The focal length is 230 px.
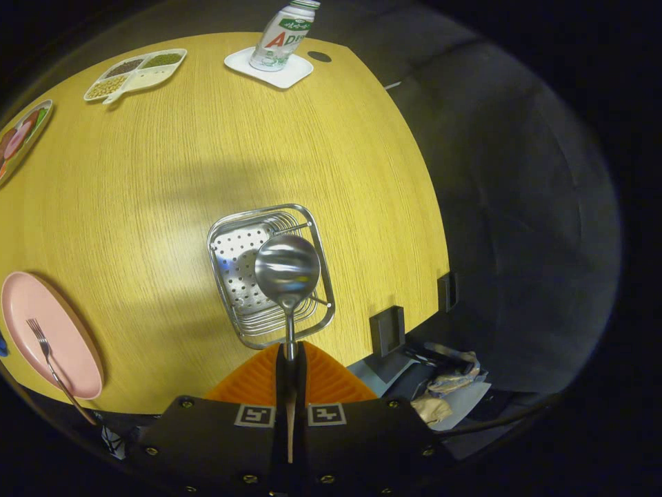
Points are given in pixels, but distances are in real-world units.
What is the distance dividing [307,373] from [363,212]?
0.900 feet

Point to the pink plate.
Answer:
(48, 331)

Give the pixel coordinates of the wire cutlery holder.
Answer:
(235, 275)

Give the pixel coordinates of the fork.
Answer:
(52, 362)

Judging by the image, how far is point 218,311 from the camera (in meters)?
0.22

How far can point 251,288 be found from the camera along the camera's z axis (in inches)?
8.46

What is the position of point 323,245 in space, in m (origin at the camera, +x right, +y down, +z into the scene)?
(-0.009, -0.005, 0.291)

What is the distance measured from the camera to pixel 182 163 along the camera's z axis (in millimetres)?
203

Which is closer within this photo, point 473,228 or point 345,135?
point 345,135

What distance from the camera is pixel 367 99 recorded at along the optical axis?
1.226 ft

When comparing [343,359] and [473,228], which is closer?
[343,359]

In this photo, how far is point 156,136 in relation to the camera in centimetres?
18.3

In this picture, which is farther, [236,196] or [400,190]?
[400,190]

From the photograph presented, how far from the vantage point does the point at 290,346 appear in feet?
0.40

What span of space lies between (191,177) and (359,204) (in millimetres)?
232

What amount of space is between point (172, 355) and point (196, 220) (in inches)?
7.18

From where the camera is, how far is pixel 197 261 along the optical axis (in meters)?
0.21

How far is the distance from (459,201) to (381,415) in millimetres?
731

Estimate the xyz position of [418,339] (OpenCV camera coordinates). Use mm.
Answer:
(526, 579, 1136)

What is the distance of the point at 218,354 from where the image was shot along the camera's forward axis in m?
0.21
